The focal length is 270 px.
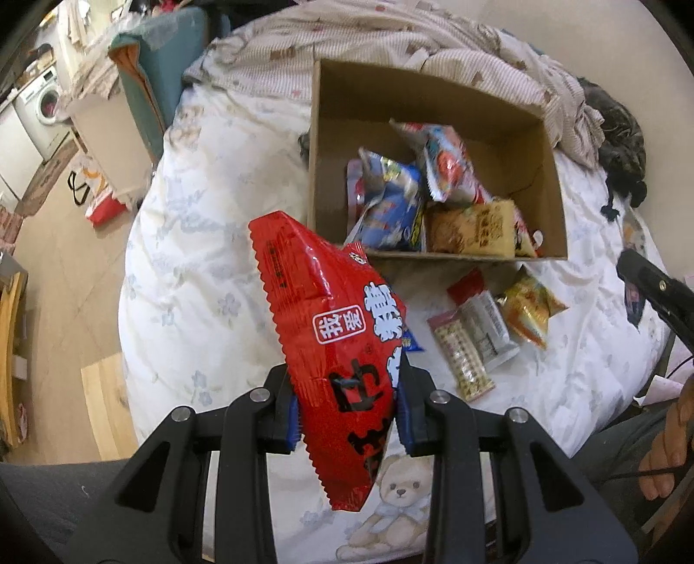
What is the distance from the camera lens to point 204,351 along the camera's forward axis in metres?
0.215

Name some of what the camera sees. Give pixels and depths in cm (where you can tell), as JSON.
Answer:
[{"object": "red-capped clear packet", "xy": [489, 329]}, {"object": "yellow packet", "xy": [531, 313], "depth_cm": 23.4}, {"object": "open brown cardboard box", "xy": [446, 256], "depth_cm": 20.5}, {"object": "white floral bedsheet", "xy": [195, 282], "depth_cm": 24.0}]

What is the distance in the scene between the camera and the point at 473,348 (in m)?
0.242

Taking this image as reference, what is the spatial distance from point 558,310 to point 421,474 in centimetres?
23.2

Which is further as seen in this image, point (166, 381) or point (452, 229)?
point (452, 229)

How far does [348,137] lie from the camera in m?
0.287

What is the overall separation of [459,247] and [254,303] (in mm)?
219

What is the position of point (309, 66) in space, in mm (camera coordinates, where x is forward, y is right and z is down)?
(438, -86, -457)

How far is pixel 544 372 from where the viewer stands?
0.242m

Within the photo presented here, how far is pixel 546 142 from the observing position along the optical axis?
0.230 metres

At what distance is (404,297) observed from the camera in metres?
0.268

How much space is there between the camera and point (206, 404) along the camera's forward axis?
194mm

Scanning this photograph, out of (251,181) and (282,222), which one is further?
(251,181)

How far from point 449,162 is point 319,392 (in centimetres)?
23.1

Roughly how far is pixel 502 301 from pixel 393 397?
223 mm

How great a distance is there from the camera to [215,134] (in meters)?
0.353

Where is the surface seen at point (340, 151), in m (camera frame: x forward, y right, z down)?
(0.286, -0.010, -0.147)

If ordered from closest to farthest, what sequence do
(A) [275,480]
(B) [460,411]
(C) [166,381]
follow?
(B) [460,411]
(A) [275,480]
(C) [166,381]
